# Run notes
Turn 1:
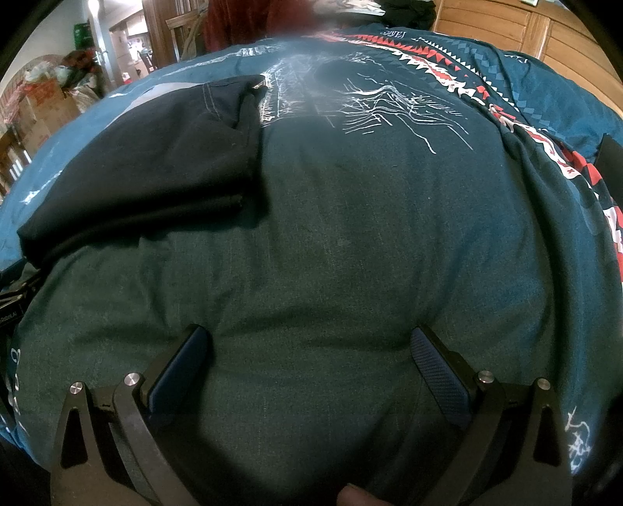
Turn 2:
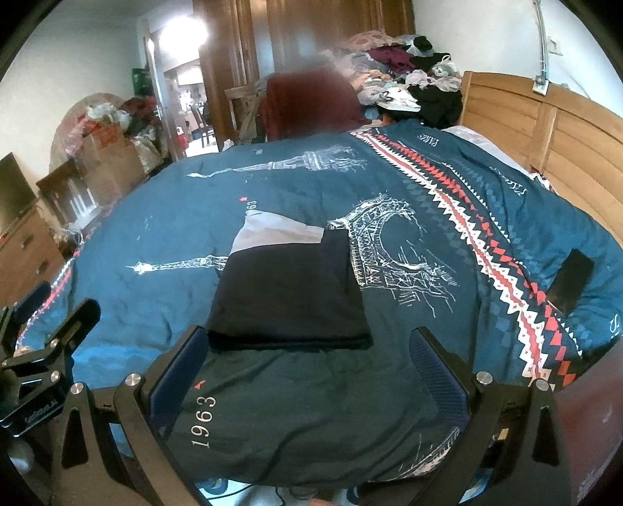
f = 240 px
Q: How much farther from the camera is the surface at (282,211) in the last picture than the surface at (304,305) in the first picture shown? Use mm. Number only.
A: 538
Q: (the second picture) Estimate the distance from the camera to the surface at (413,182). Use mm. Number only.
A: 671
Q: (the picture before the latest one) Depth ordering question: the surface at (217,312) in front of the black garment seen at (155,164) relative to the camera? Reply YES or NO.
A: YES
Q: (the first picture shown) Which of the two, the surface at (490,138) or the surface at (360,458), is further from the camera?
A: surface at (490,138)
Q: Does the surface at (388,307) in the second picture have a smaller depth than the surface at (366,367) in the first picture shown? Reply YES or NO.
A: NO
